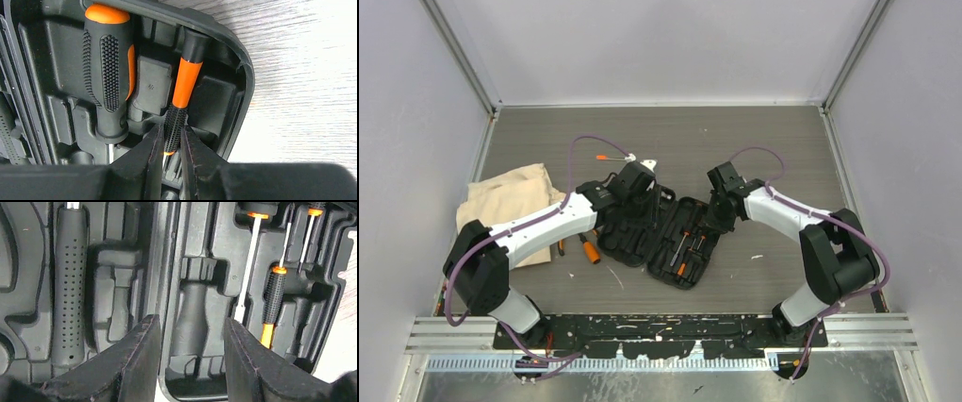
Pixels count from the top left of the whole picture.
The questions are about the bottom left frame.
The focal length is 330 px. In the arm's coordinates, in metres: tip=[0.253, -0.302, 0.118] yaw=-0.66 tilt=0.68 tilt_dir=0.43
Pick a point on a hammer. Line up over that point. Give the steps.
Hammer: at (70, 250)
Where the gripper would land: (153, 281)
Offset right in the picture ≈ -0.049 m
Offset up in the picture ≈ 0.022 m
Picture right, in the arm's axes = (cos(yaw), sin(yaw)) = (cos(-0.66), sin(-0.66)) = (0.790, -0.613)
Picture up, in the arm's axes = (-sin(yaw), cos(yaw)) = (0.613, 0.790)
Move = offset right · picture right + offset up · picture up = -0.049 · (0.790, -0.613) + 0.022 · (0.613, 0.790) = (-0.025, 0.047) m
Goal = tip + move = (0.253, -0.302) + (-0.025, 0.047) = (0.228, -0.255) m
Distance to move = √((-0.025)² + 0.047²) = 0.053 m
Lined up before moving (within 0.02 m)? 0.053 ≥ 0.02, so no
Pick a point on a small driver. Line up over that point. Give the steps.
Small driver: at (273, 302)
Where the gripper would land: (153, 281)
Offset right in the picture ≈ 0.095 m
Offset up in the picture ≈ -0.026 m
Picture right, in the arm's axes = (cos(yaw), sin(yaw)) = (cos(-0.66), sin(-0.66)) = (0.790, -0.613)
Picture up, in the arm's axes = (-sin(yaw), cos(yaw)) = (0.613, 0.790)
Move = offset right · picture right + offset up · picture up = 0.095 · (0.790, -0.613) + (-0.026) · (0.613, 0.790) = (0.059, -0.079) m
Goal = tip + move = (0.253, -0.302) + (0.059, -0.079) = (0.312, -0.381) m
Distance to move = √(0.059² + (-0.079)²) = 0.099 m
Lined up before moving (within 0.02 m)? 0.099 ≥ 0.02, so no
